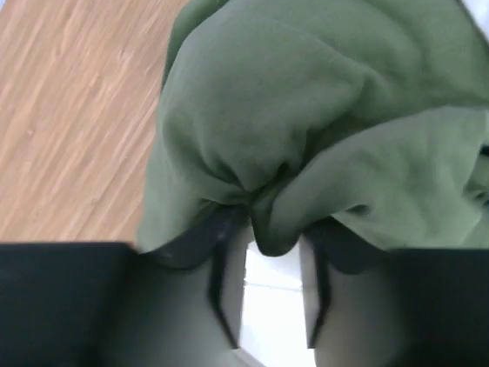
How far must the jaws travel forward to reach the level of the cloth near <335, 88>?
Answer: around 1.4cm
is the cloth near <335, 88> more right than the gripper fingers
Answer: yes
